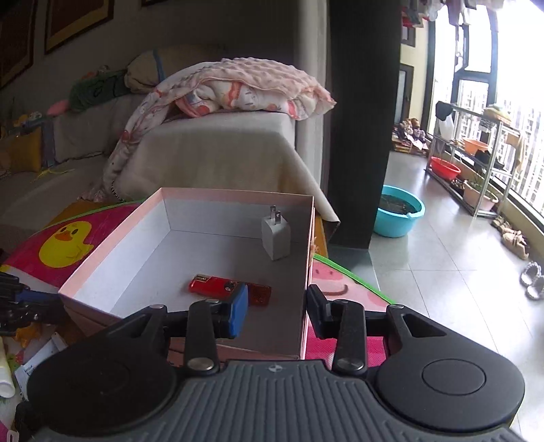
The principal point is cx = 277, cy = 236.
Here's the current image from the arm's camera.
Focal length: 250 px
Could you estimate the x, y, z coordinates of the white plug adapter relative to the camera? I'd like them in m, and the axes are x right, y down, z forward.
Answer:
[0.001, 0.008, 0.240]
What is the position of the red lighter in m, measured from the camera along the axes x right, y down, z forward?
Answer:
[-0.049, 0.047, 0.212]
